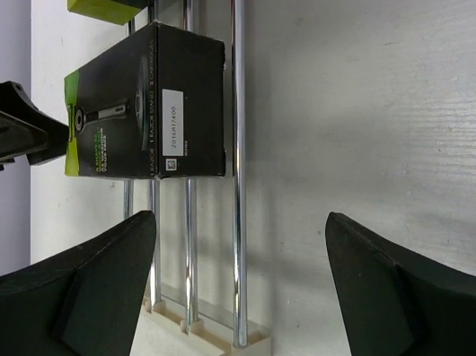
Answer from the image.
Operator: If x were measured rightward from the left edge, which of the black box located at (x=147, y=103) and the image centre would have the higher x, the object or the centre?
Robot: the centre
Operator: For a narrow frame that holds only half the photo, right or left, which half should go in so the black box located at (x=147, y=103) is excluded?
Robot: right
